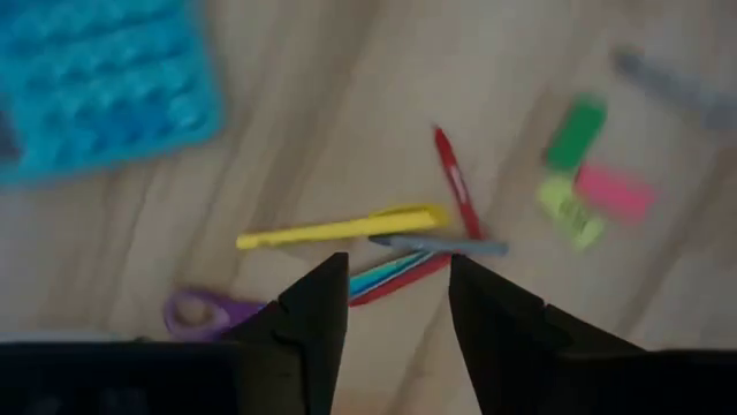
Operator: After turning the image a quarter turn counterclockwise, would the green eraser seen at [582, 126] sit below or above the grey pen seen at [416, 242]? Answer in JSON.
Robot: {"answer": "above"}
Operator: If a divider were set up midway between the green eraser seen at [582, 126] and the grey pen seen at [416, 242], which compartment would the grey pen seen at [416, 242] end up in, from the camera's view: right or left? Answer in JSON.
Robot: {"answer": "left"}
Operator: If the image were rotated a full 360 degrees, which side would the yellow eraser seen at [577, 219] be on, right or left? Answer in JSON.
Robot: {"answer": "right"}
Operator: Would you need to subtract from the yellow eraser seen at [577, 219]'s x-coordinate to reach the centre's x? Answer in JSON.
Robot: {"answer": "yes"}
